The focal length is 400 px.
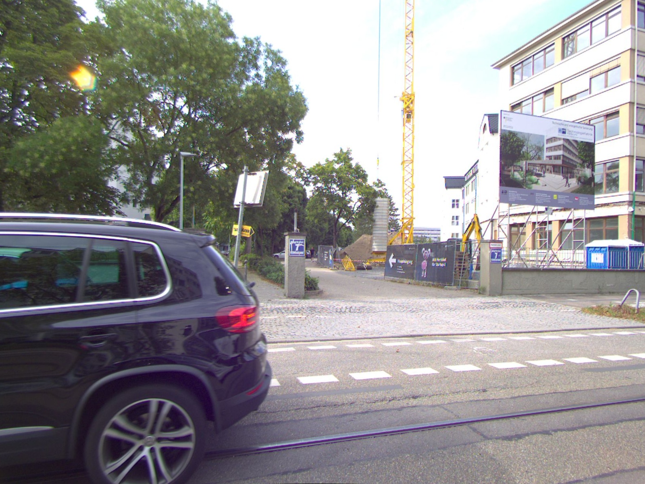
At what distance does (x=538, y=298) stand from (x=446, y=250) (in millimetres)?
4431

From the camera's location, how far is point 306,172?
4127 centimetres

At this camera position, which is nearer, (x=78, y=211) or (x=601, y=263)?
(x=78, y=211)

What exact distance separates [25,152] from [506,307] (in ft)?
57.7

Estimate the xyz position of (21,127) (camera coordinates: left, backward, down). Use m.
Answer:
(13.01, -17.13, -4.75)

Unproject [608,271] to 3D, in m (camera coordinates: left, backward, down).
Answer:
(-11.96, -16.64, 1.17)

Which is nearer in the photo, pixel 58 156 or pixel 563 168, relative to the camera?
pixel 58 156

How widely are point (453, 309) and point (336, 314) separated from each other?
11.5 ft

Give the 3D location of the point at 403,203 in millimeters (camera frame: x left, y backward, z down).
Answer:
(-8297, -40536, -3780)

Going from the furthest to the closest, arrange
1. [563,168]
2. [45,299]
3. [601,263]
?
[601,263] > [563,168] > [45,299]

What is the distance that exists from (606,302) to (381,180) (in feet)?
101

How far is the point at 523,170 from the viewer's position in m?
16.0

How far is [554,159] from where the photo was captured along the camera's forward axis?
16515 mm

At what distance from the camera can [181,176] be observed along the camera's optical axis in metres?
17.3

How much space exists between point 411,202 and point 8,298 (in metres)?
39.5

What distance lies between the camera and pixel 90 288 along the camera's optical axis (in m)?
2.61

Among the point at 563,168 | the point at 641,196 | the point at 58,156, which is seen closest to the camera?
the point at 58,156

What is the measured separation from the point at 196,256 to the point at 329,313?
702cm

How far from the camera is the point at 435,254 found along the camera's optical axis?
18054 mm

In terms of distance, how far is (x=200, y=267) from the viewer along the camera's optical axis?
2.77 metres

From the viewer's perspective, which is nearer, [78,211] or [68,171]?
[68,171]

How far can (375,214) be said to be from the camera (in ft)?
128

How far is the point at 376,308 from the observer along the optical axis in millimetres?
10628
